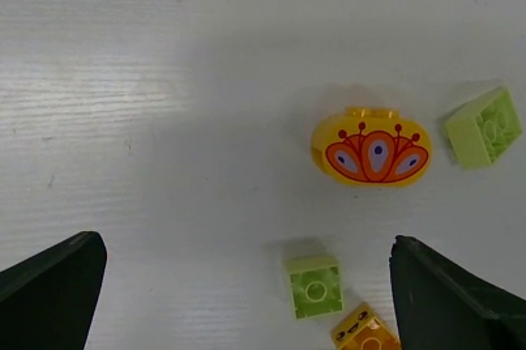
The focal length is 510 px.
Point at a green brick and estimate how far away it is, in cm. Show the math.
Position in the image: (313, 276)
Edges: (310, 258), (319, 313)
Apparent span = √((319 − 310)² + (313 − 258)²) = 56 px
True span ≈ 3.4 cm
Distance = focal length × true span ÷ apparent span = 510 × 3.4 ÷ 56 = 31.0 cm
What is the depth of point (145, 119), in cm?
29.5
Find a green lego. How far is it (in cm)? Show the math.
Position in the image: (484, 128)
Edges: (471, 100), (498, 158)
Apparent span = √((498 − 471)² + (158 − 100)²) = 64 px
True span ≈ 3.8 cm
Distance = focal length × true span ÷ apparent span = 510 × 3.8 ÷ 64 = 30.3 cm
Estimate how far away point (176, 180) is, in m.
0.304
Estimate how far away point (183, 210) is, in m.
0.308
